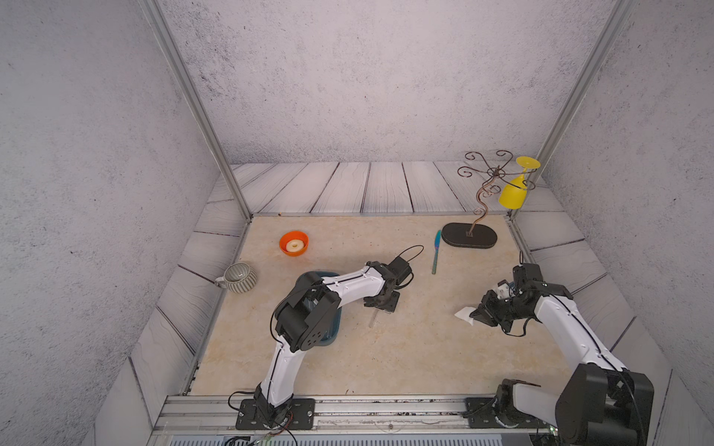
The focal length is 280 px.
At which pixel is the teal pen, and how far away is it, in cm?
(438, 239), 114.2 cm
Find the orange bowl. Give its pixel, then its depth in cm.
(293, 243), 108.3 cm
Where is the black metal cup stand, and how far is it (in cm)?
(517, 177), 95.1 cm
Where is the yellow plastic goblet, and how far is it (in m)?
(513, 194), 0.990 m
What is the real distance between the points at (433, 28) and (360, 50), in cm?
20.4
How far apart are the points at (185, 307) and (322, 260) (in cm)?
46.0
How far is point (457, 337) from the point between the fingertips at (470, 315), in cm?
10.4
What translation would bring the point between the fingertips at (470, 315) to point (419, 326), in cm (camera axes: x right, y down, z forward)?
-13.4, 5.7, 8.0
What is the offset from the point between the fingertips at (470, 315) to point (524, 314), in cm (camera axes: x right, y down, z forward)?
7.3, -4.8, -15.3
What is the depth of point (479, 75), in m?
0.851
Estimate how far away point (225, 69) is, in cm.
83.5
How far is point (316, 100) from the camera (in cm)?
90.6
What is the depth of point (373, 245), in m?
1.124
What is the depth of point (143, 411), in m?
0.701
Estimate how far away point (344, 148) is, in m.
1.037
